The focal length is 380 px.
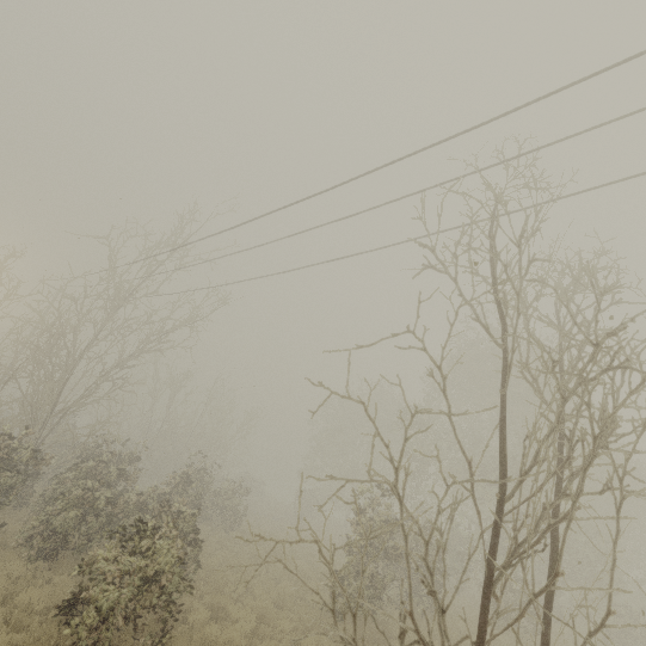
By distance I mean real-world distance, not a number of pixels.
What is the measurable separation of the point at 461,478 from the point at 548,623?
24.4 meters

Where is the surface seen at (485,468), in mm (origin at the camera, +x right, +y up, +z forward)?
(9318, -8306, 22010)

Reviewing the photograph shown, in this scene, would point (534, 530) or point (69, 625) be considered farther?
point (69, 625)

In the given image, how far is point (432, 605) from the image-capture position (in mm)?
15379

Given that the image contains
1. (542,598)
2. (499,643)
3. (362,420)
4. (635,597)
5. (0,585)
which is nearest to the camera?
(0,585)

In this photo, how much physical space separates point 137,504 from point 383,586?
8628 millimetres

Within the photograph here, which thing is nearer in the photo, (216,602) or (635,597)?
(216,602)

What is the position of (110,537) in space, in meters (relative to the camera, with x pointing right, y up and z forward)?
(-4.58, -4.64, 8.59)

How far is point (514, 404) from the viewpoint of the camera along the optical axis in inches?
1005

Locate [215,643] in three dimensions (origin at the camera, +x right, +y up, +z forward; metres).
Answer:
(-2.43, -7.28, 9.11)

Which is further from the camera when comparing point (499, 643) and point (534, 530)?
point (499, 643)

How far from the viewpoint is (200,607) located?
1088 centimetres

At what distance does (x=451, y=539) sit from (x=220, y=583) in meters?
15.5

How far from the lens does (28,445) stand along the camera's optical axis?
1257cm

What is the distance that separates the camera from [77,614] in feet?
27.4

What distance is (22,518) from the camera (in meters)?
14.3

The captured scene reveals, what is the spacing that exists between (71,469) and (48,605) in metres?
6.49

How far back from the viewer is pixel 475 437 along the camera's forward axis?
26.6 m

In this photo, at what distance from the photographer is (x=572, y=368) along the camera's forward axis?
7.41 metres

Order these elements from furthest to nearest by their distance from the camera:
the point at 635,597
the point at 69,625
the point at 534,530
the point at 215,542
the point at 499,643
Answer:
the point at 635,597 → the point at 215,542 → the point at 499,643 → the point at 69,625 → the point at 534,530

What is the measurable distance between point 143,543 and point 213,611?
4818 millimetres

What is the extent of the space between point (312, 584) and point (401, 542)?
4130mm
